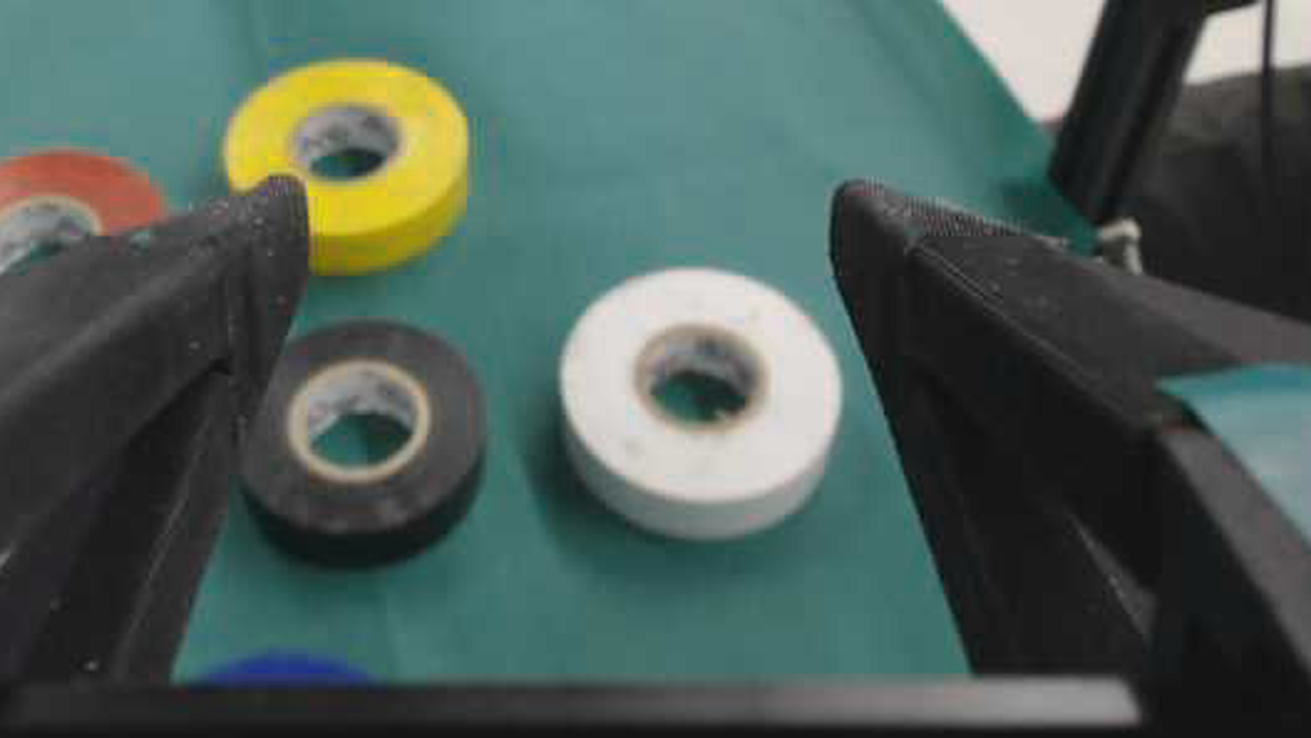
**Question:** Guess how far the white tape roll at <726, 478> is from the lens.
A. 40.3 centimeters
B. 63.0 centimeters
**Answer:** A. 40.3 centimeters

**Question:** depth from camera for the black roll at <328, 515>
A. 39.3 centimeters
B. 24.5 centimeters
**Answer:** A. 39.3 centimeters

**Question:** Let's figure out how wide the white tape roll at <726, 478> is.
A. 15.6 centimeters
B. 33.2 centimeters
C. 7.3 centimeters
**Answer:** C. 7.3 centimeters

